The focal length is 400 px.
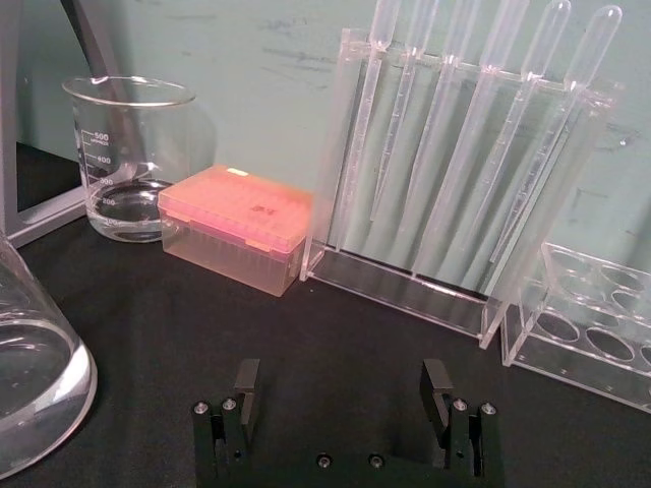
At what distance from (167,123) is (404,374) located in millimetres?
249

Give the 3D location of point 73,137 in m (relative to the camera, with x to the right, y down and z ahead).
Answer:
(-0.276, -0.118, 0.439)

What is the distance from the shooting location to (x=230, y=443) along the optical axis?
0.418 ft

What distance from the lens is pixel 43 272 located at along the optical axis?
0.289 metres

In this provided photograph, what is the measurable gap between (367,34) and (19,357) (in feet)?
1.001

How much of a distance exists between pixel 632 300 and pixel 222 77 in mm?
366

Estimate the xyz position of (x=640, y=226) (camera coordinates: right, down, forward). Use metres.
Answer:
(0.235, -0.013, 0.293)

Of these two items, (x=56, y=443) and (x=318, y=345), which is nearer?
(x=56, y=443)

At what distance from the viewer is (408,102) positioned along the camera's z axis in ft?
1.000

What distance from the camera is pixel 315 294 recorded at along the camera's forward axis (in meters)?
0.320

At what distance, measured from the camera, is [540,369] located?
280mm

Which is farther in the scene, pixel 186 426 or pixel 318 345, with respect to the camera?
pixel 318 345

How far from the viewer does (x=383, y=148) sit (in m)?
0.328

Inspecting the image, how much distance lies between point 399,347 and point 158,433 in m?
0.162

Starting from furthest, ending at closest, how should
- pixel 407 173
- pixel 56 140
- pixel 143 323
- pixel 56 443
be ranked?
pixel 56 140, pixel 407 173, pixel 143 323, pixel 56 443

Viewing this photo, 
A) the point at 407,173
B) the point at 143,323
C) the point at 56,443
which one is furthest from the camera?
the point at 407,173

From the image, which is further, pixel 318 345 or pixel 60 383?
pixel 318 345

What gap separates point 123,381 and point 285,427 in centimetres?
9.5

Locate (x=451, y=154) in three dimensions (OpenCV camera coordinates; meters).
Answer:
(0.100, -0.071, 0.312)

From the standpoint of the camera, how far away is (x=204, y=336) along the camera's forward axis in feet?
0.866

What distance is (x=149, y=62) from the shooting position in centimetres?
36.9

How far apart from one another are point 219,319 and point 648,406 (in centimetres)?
29.5

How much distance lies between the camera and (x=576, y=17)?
0.251 metres
